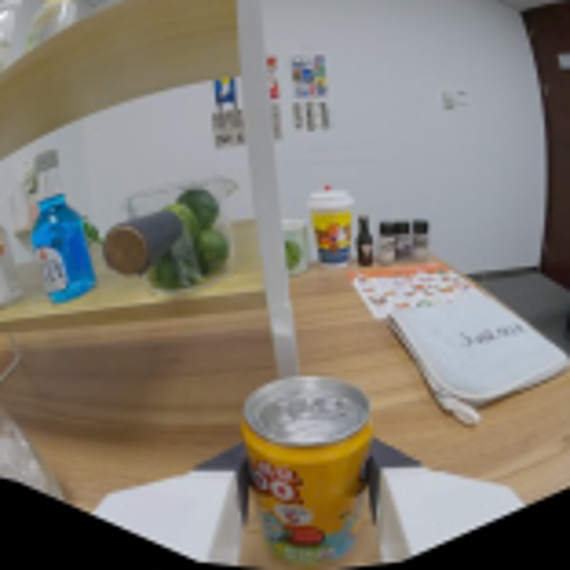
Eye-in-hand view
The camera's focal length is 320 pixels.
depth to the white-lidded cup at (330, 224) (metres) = 0.581
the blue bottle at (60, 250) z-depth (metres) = 0.160
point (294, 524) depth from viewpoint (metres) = 0.105
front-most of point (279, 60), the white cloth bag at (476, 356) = white cloth bag at (476, 356)
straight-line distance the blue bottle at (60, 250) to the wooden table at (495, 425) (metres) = 0.365
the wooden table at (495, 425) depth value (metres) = 0.222
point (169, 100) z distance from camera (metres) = 1.642
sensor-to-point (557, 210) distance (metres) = 1.873
